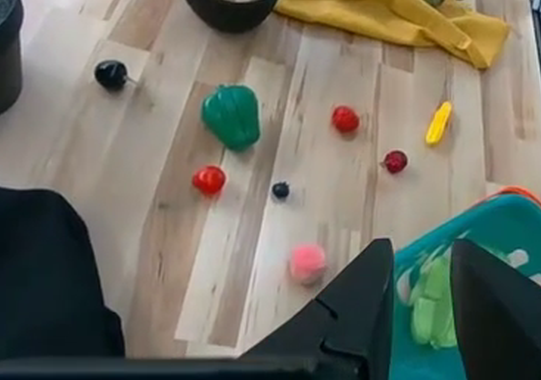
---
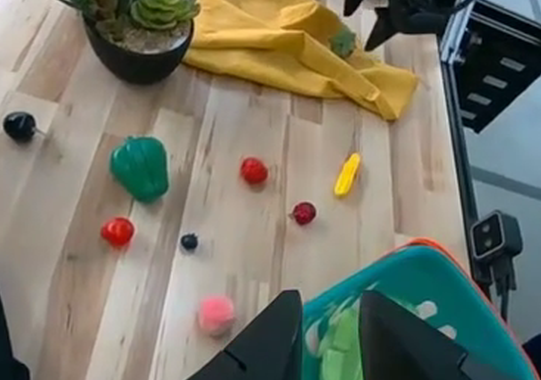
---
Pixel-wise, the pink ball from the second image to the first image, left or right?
right

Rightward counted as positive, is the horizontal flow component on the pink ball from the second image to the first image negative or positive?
positive

